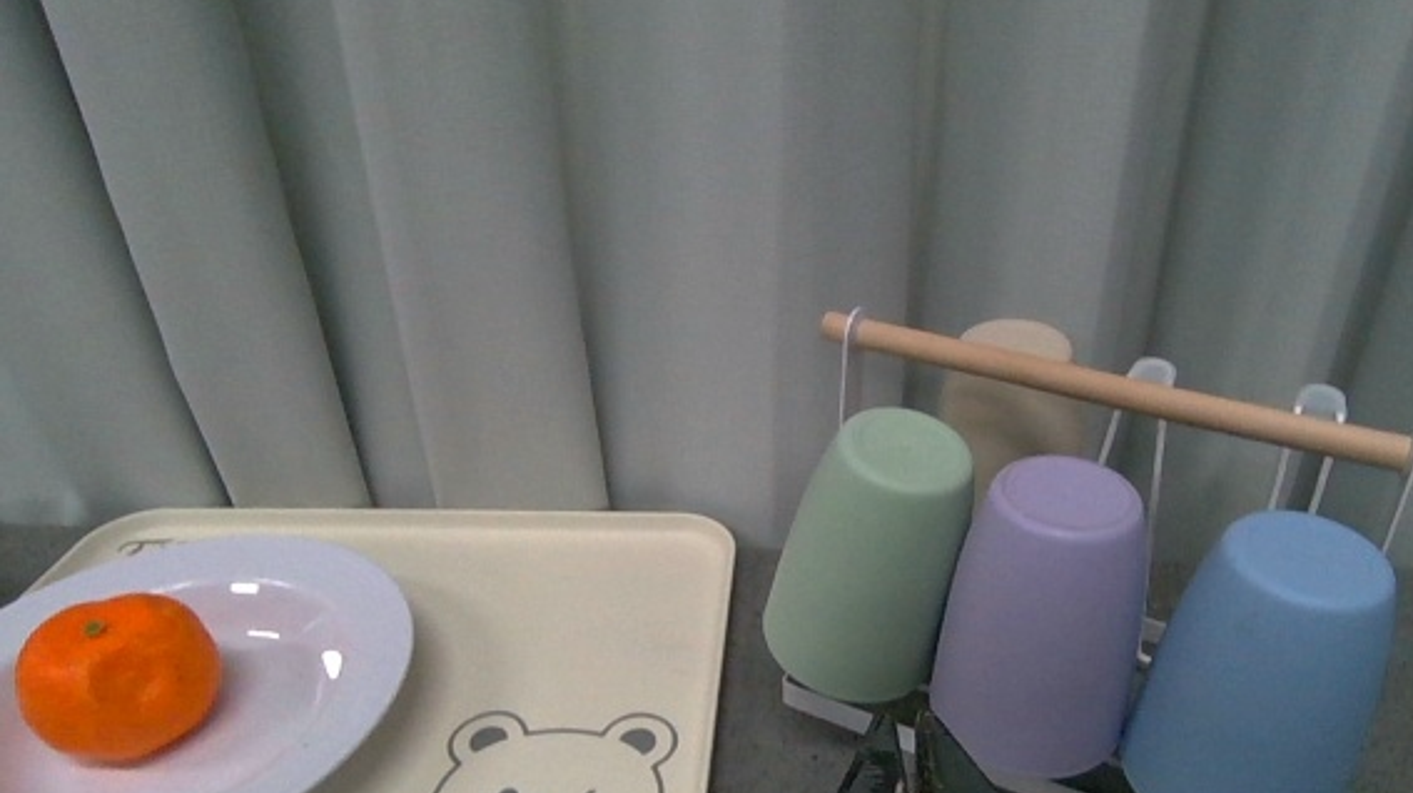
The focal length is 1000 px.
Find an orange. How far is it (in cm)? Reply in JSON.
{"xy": [118, 674], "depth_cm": 41.9}
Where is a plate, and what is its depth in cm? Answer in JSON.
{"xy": [312, 627], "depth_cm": 51.7}
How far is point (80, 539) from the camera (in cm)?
59.1
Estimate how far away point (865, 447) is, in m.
0.376
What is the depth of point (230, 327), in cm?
52.2
